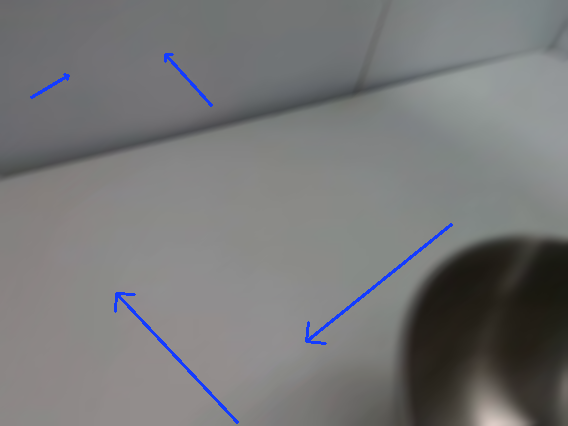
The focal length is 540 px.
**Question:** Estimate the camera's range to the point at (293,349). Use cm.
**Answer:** 30.0 cm.

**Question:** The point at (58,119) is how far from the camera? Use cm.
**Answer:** 37.5 cm.

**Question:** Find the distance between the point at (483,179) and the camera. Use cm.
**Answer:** 47.4 cm.

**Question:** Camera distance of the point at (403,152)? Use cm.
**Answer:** 48.2 cm.

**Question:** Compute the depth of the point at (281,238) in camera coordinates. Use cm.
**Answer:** 36.5 cm.

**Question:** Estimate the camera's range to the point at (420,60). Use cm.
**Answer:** 59.2 cm.

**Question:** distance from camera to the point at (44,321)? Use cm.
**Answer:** 28.3 cm.

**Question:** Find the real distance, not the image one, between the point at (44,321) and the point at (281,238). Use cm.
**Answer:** 15.3 cm.

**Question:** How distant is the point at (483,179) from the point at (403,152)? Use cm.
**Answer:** 7.2 cm.

